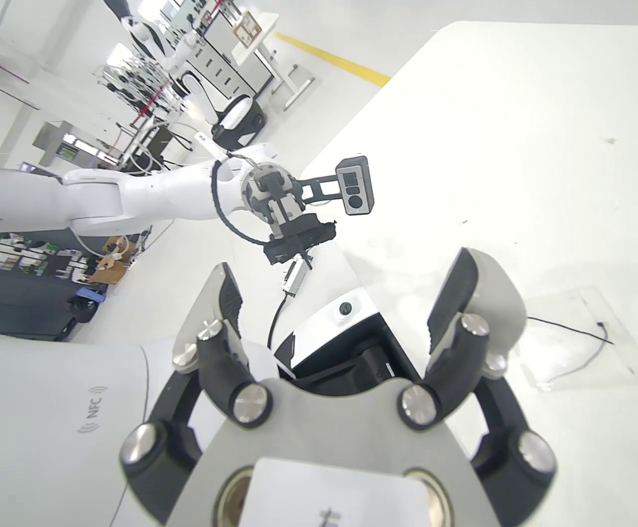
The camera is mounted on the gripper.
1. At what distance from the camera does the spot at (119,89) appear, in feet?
13.9 feet
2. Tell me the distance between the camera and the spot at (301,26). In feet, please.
10.4 feet
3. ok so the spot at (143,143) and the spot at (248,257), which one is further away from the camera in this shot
the spot at (143,143)
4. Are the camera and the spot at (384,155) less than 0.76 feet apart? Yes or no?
no
